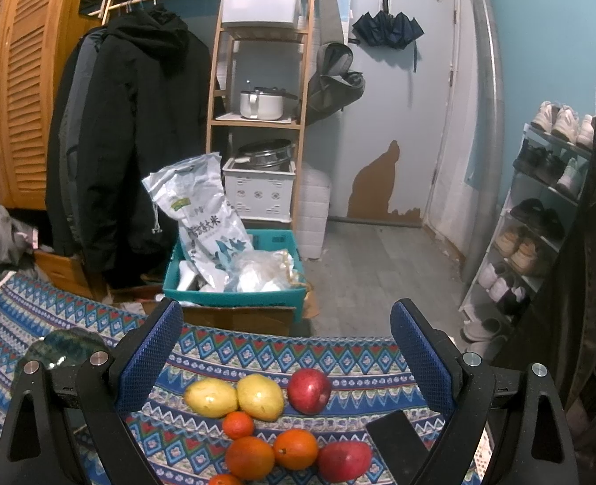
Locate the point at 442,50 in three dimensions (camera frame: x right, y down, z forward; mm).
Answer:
(931, -1183, 1221)

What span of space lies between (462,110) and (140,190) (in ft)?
5.731

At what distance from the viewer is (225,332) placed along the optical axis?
1.554ft

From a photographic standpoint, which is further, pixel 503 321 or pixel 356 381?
pixel 503 321

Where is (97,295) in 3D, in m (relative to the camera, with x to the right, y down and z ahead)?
(-0.817, 0.230, 0.883)

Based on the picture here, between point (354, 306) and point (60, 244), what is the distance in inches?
44.90

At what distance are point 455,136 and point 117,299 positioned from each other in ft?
6.495

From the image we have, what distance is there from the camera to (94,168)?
1.714ft

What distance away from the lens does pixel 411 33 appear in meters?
1.039

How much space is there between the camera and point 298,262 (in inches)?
28.83

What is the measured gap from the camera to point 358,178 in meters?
1.668

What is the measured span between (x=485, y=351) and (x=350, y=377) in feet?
2.623

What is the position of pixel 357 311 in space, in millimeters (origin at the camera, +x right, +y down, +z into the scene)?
(248, 289, 1102)

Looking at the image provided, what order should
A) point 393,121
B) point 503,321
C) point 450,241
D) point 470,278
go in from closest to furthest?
point 503,321 → point 470,278 → point 393,121 → point 450,241

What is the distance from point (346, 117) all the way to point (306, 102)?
0.834 m

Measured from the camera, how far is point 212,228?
709 millimetres

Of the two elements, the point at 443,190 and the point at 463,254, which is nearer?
the point at 463,254

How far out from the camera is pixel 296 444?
0.938 feet

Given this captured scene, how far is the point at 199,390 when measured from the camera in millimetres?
328

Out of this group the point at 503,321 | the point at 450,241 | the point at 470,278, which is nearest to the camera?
the point at 503,321

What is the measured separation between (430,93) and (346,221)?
3.381 ft

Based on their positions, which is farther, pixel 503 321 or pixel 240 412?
pixel 503 321

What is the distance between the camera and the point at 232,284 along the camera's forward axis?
2.175 feet
